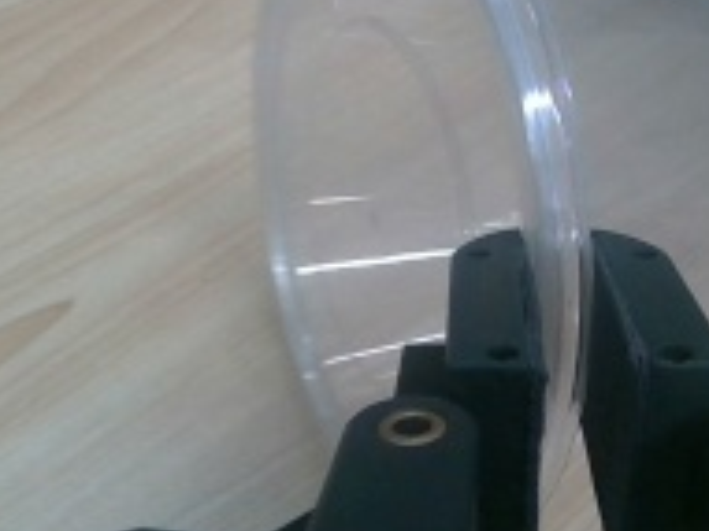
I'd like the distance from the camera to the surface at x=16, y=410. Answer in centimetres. ~19.3cm
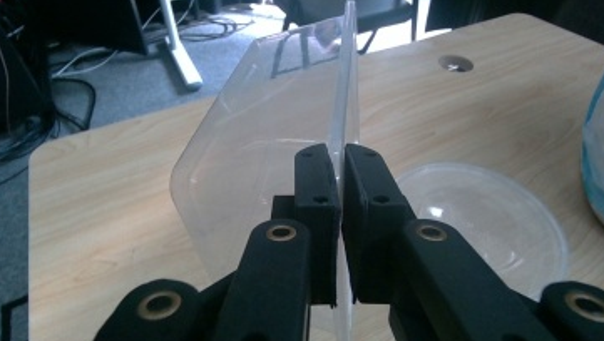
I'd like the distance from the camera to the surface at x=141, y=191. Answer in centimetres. ~35.2cm
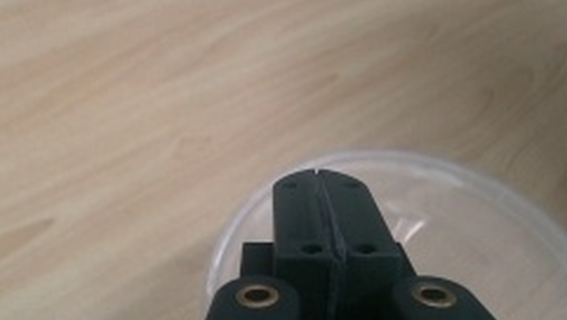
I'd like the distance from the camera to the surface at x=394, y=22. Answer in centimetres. ~35.1cm
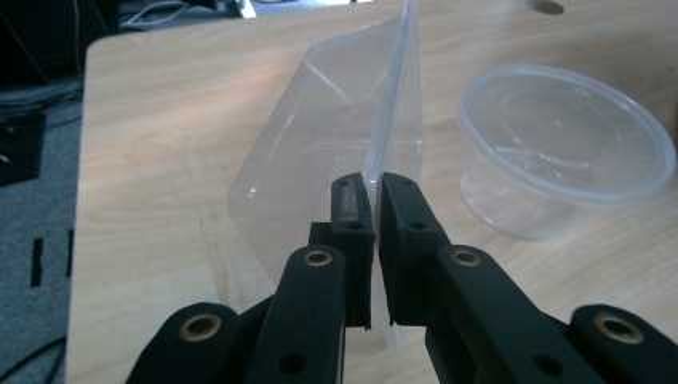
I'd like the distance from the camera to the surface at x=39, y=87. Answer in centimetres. ~125.6cm
